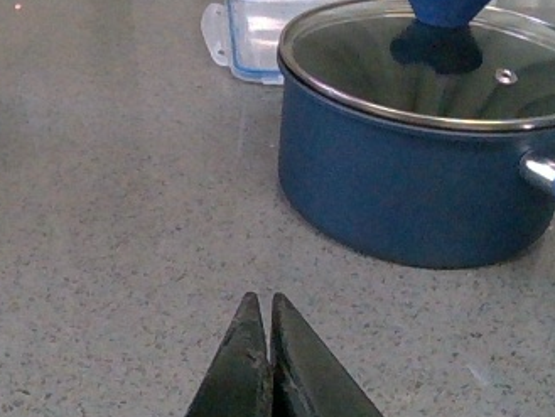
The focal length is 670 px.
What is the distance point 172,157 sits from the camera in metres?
0.433

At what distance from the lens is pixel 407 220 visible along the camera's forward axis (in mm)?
340

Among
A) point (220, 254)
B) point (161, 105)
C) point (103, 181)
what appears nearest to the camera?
point (220, 254)

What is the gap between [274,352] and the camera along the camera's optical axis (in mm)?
88

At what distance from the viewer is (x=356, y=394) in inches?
3.19

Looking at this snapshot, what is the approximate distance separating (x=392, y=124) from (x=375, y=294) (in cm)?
8.6

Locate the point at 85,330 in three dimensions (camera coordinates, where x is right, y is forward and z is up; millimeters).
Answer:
(-88, 304, -56)

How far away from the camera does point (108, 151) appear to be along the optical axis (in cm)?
43.4

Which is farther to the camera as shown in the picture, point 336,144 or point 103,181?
point 103,181

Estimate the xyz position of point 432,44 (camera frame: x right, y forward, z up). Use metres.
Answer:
(0.081, 0.363, 0.087)

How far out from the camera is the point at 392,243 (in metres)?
0.352

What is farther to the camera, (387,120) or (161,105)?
(161,105)

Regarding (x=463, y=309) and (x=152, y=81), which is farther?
(x=152, y=81)

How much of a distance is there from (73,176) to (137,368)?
0.162m

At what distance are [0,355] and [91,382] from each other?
0.045 meters

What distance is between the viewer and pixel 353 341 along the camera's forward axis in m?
0.313

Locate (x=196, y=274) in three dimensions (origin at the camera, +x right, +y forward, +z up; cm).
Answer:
(-4.2, 34.2, -3.3)

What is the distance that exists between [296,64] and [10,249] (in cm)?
17.9

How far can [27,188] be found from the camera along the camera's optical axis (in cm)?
39.3

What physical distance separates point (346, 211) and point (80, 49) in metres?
0.336

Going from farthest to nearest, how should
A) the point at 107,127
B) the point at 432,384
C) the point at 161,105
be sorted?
1. the point at 161,105
2. the point at 107,127
3. the point at 432,384

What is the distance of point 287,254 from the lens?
36.0 cm

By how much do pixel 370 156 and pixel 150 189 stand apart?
0.463ft
